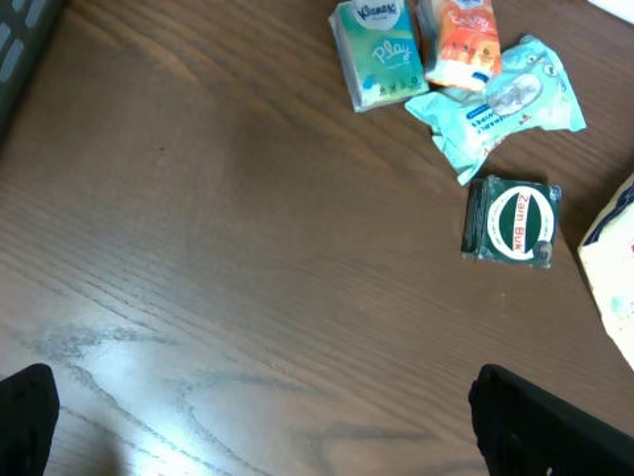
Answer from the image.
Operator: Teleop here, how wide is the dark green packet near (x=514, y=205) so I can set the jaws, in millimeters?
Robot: Just about 65 mm.
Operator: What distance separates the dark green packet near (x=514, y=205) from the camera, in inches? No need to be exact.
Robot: The camera is 13 in from the dark green packet near (x=514, y=205).
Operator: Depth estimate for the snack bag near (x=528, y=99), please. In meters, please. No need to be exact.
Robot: The snack bag near (x=528, y=99) sits about 0.31 m away.
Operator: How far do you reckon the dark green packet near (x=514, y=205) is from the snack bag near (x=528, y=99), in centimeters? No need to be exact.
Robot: approx 8 cm
